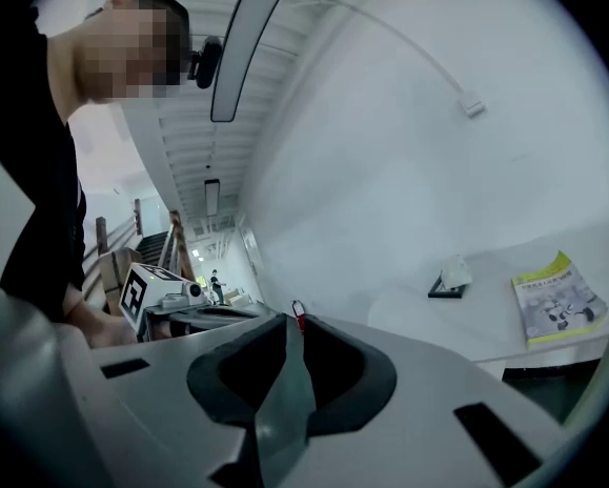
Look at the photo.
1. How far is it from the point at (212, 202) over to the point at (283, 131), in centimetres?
176 cm
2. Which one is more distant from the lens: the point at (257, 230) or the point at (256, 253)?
the point at (256, 253)
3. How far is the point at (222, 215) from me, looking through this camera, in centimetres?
346 cm
